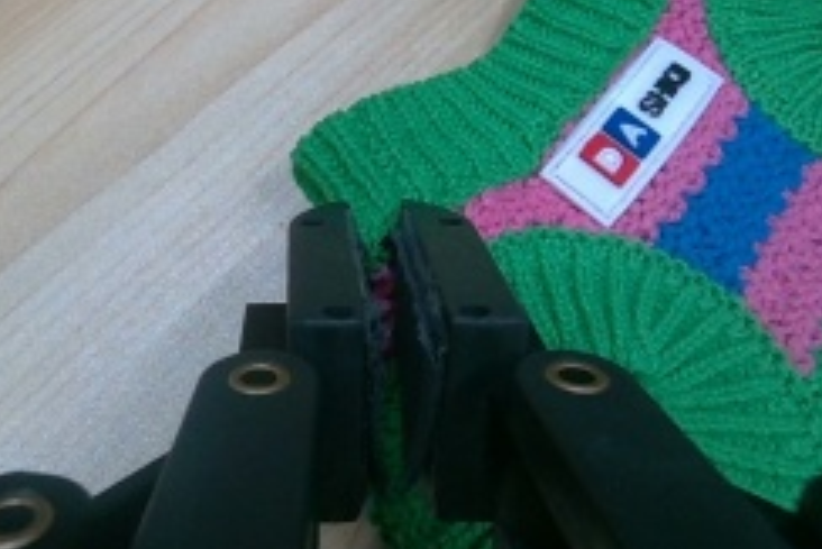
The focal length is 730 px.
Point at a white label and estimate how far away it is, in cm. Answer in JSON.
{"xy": [628, 133], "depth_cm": 11.4}
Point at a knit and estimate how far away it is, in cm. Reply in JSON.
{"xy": [803, 284], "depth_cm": 10.2}
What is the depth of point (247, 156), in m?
0.129
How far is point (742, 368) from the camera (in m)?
0.096
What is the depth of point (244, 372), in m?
0.075
